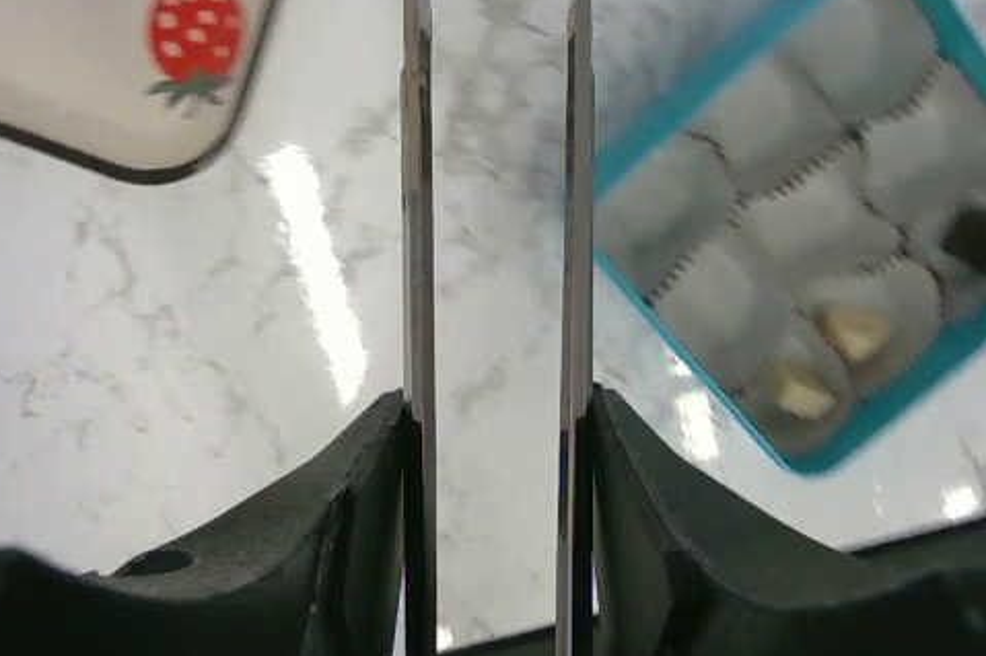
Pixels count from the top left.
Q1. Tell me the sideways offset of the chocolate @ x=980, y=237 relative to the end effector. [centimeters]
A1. 24.3 centimeters right

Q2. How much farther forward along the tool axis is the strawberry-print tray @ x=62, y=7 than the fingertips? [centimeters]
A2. 24.4 centimeters

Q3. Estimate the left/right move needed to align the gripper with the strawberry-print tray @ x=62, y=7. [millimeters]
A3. 192 millimeters left

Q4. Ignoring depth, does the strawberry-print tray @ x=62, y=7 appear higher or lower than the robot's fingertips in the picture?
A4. higher

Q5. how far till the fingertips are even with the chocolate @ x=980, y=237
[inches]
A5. 8.1 inches

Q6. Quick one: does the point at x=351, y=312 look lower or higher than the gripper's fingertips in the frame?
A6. higher

